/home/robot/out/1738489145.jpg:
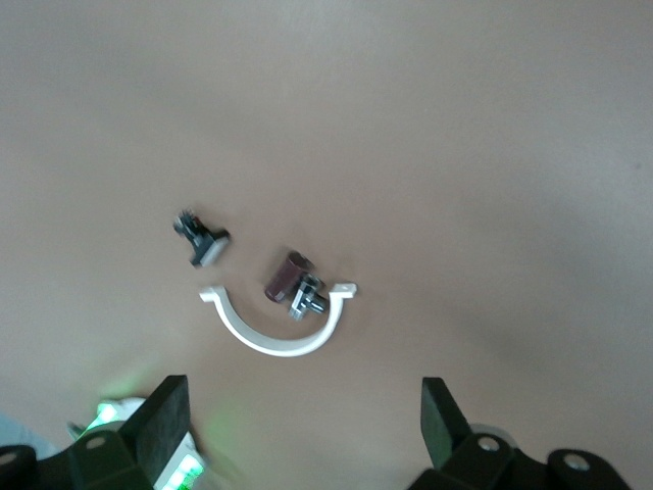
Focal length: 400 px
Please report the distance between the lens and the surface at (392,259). 45.3 cm
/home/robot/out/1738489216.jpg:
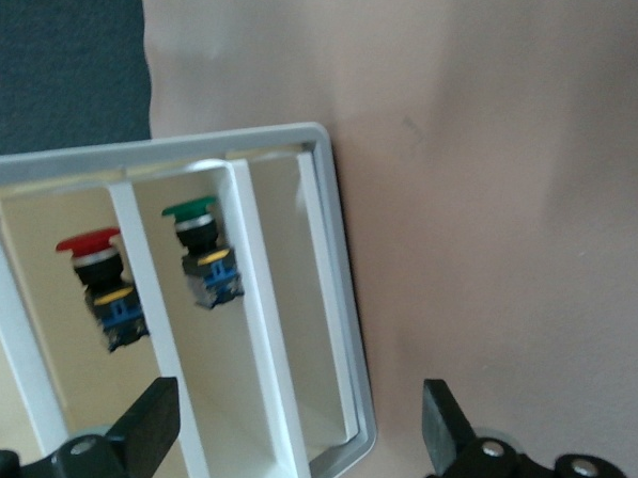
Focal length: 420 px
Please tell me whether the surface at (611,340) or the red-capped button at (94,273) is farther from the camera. the red-capped button at (94,273)
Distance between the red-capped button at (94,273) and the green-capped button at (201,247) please 6.9 cm
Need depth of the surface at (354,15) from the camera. 27.9 cm
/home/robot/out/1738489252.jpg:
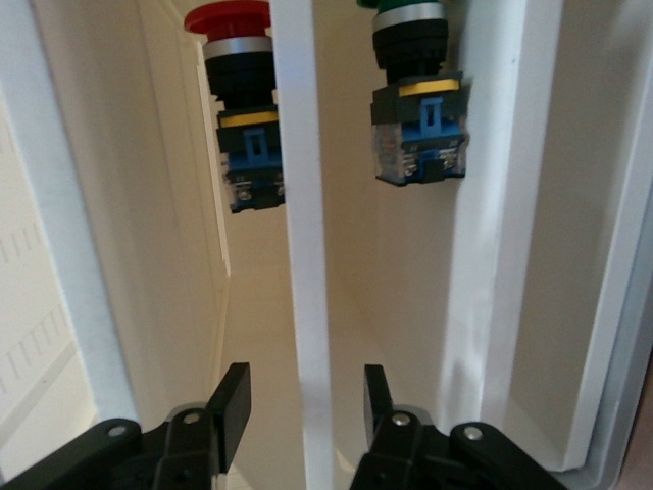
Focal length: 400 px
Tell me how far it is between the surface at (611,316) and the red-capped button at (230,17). 19.9 cm
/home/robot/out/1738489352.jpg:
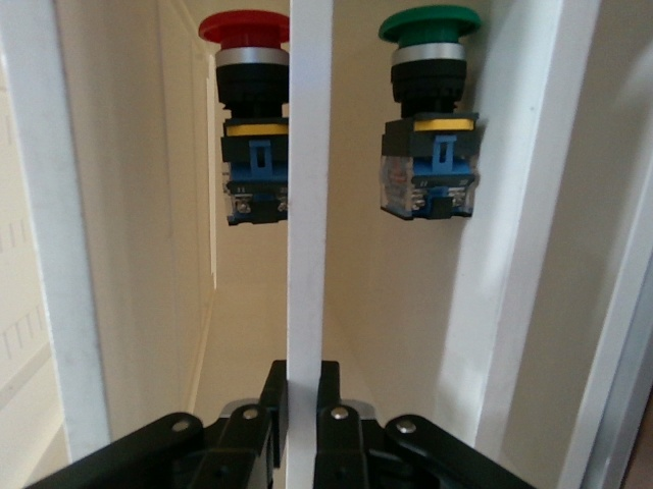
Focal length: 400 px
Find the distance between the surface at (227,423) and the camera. 11.5 cm
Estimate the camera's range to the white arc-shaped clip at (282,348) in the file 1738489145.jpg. 51.4 cm
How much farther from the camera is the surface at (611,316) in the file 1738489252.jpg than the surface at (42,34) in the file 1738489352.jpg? 8.8 cm
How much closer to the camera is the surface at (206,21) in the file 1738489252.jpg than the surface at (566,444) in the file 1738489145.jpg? 35.1 cm
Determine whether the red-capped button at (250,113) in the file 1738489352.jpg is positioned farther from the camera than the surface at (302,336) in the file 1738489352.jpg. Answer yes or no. yes
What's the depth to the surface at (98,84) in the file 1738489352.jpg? 10.4 cm
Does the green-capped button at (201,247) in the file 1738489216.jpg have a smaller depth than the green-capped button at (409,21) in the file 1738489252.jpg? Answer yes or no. no
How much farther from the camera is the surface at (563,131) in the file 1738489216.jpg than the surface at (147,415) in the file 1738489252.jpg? 5.7 cm
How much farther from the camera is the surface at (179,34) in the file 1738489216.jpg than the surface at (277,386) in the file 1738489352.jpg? 36.8 cm
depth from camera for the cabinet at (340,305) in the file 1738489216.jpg 33.9 cm
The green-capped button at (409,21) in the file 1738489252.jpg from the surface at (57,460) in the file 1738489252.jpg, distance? 17.3 cm
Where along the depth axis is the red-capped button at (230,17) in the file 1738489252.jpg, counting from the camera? 14.3 cm
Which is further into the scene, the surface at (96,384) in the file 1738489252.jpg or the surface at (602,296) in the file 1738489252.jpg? the surface at (602,296) in the file 1738489252.jpg
